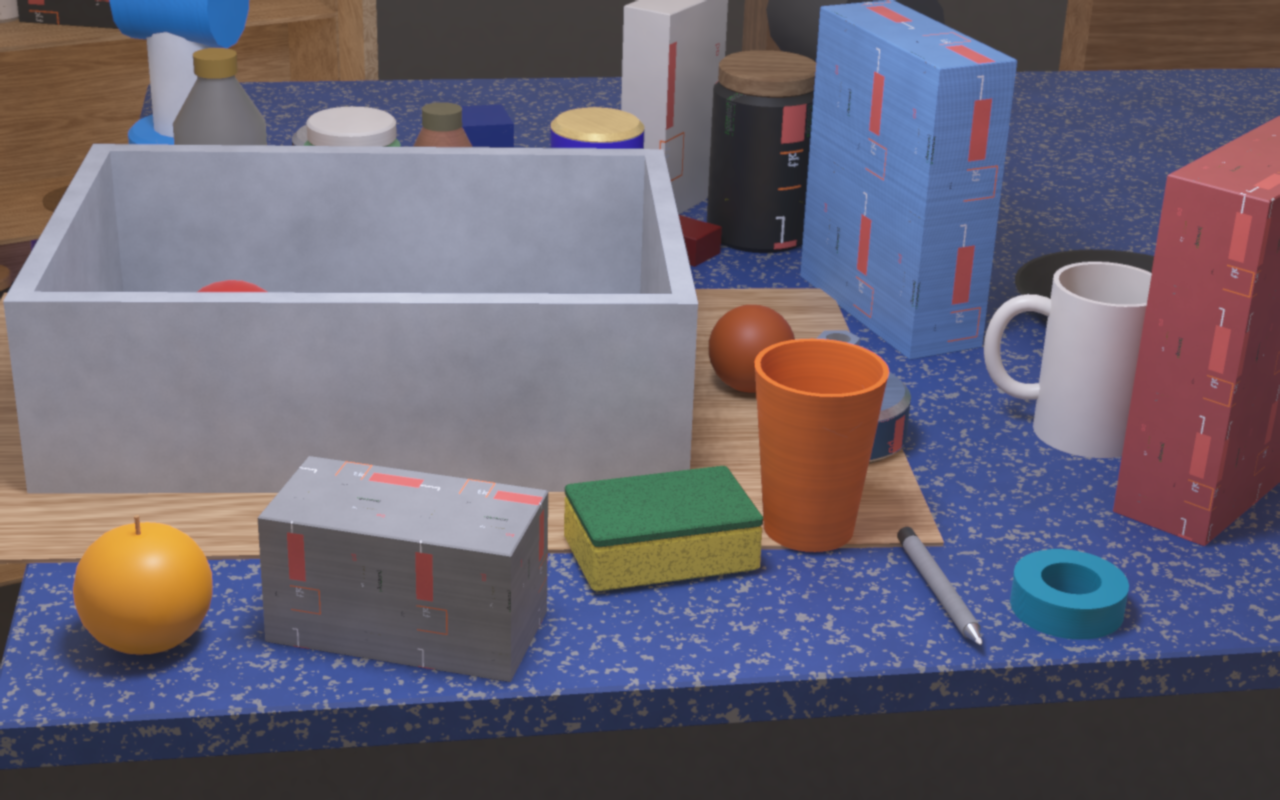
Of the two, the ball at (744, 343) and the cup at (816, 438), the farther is the ball.
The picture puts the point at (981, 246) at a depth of 129 cm.
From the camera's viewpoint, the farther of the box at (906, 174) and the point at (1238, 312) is the box at (906, 174).
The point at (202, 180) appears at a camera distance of 129 cm.
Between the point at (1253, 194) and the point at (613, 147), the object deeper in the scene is the point at (613, 147).
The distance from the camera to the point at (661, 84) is 147 cm.
